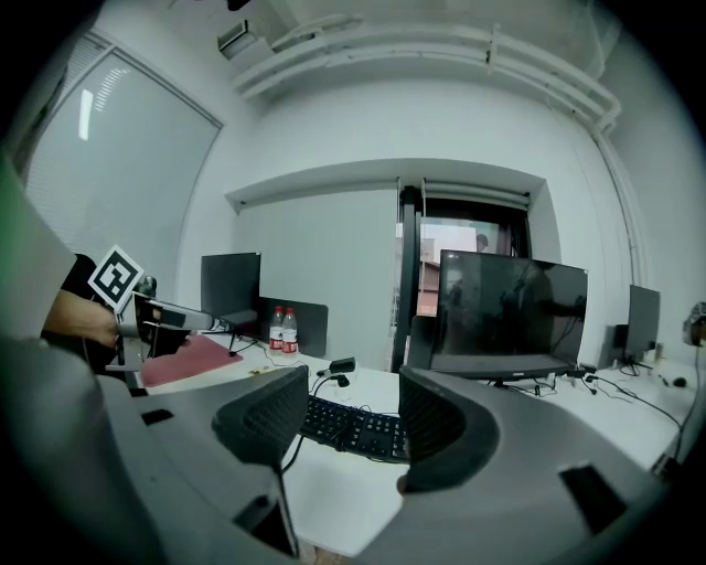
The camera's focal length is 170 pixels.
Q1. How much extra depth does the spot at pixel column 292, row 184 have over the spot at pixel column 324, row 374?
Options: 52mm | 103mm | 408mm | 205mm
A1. 408mm

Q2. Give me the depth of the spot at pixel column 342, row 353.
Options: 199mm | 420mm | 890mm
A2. 890mm

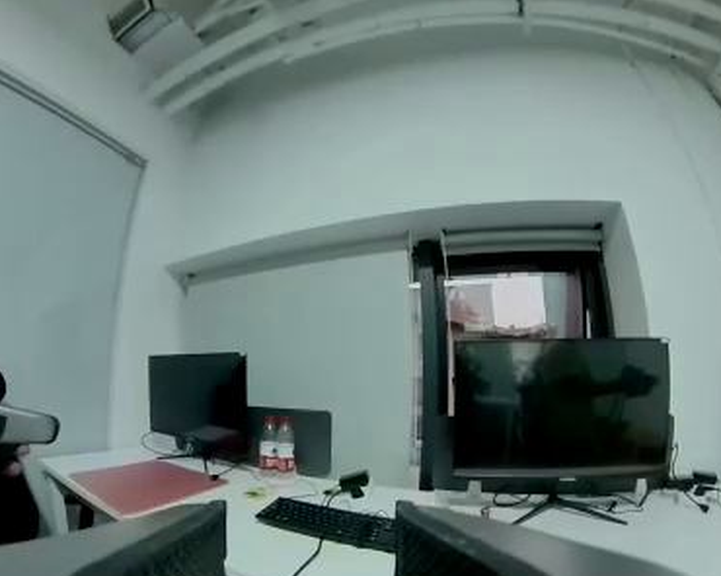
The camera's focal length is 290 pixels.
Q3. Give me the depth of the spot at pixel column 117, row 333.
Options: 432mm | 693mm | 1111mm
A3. 1111mm

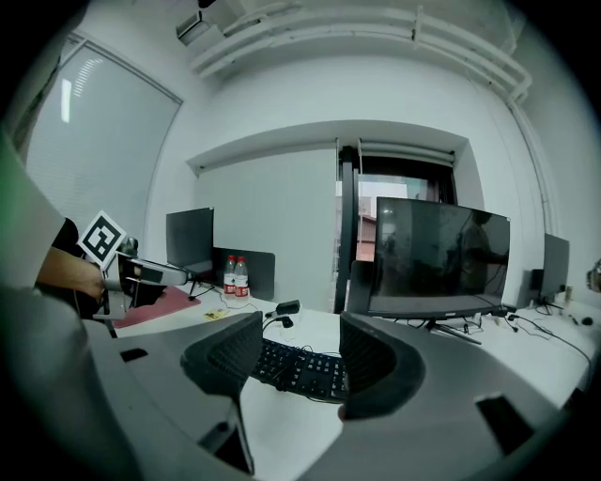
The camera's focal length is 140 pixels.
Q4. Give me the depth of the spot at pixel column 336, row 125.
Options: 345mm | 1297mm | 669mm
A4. 669mm

